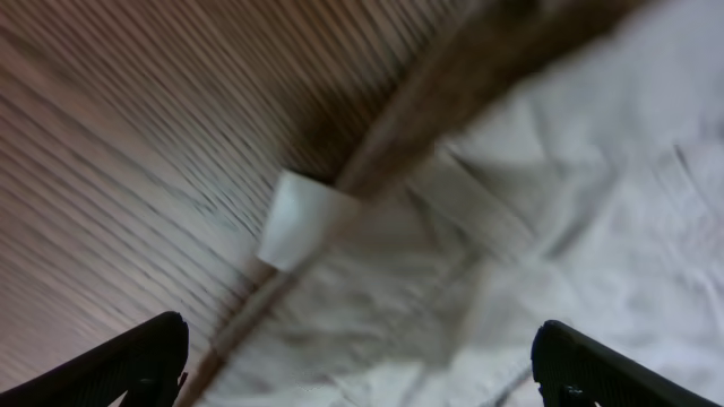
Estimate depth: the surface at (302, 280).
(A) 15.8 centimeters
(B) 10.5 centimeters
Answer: A
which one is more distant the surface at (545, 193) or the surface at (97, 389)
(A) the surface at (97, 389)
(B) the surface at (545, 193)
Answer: B
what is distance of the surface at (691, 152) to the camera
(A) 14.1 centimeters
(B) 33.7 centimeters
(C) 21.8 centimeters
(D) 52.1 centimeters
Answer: A
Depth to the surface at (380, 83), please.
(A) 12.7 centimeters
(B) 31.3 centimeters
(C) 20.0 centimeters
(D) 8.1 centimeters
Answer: A
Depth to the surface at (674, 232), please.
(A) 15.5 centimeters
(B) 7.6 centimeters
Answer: A
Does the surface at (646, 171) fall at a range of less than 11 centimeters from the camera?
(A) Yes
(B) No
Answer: B
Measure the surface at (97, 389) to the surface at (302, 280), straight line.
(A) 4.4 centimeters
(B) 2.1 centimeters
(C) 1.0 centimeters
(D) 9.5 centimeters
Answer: D
